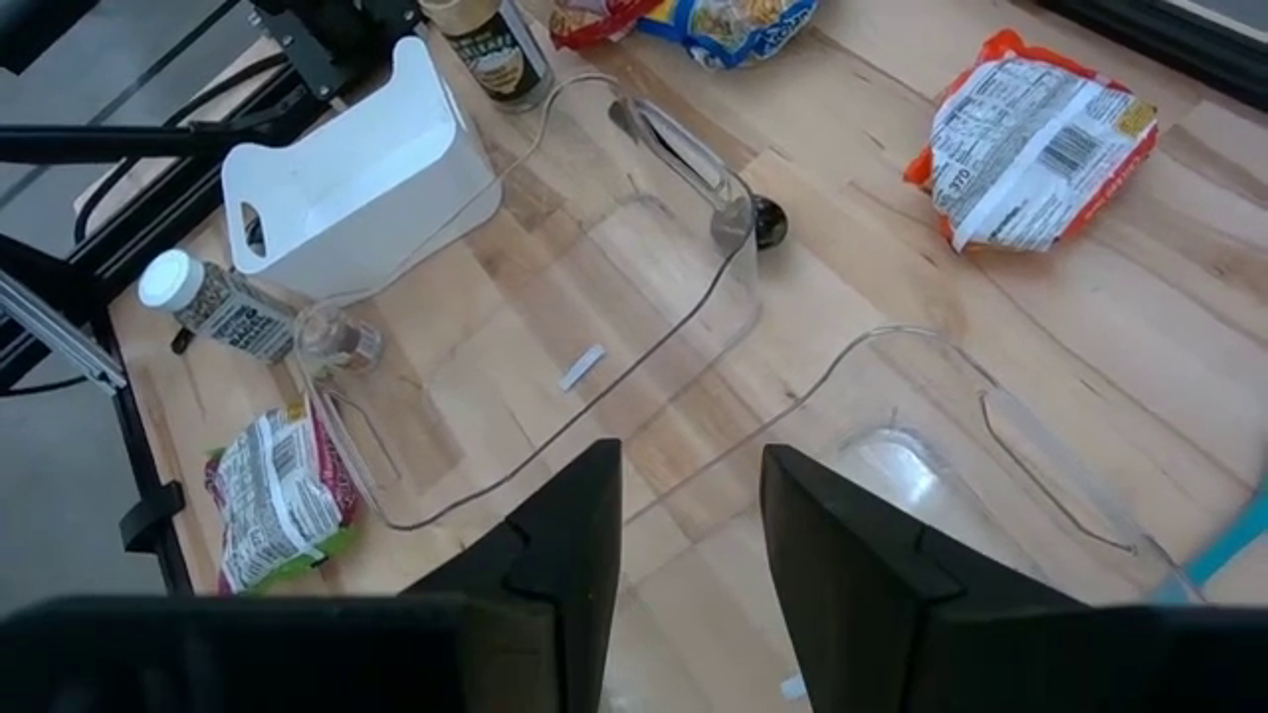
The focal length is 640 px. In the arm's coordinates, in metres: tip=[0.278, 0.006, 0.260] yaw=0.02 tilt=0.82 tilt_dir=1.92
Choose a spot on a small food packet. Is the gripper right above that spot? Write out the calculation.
Small food packet: at (1045, 131)
Spot straight below the gripper: (817, 583)
Gap right in the image ≈ 0.151 m
Gap up in the image ≈ 0.232 m
Image right, in the arm's axes = (cos(yaw), sin(yaw)) = (cos(0.02), sin(0.02)) = (1.000, 0.020)
Image up, in the arm's axes = (-sin(yaw), cos(yaw)) = (-0.020, 1.000)
Move = gap right × image right + gap up × image up = 0.151 × (1.000, 0.020) + 0.232 × (-0.020, 1.000) = (0.146, 0.235) m
Goal = tip + move = (0.278, 0.006) + (0.146, 0.235) = (0.424, 0.241) m
Length of the move = √(0.146² + 0.235²) = 0.277 m
Lined up (within 0.02 m)? 0.277 ≥ 0.02, so no
